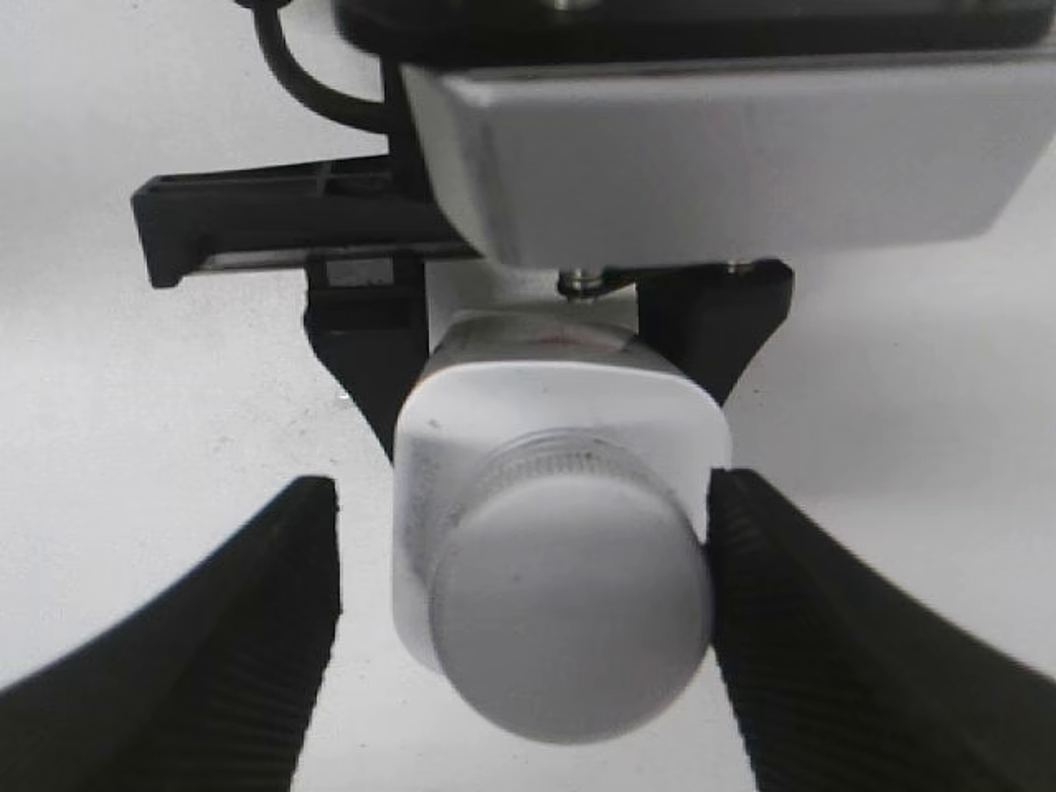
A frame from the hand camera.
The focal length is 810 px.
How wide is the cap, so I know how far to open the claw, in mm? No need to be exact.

Around 37 mm.

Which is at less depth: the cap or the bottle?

The cap.

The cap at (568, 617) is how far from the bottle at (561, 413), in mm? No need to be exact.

Around 34 mm.

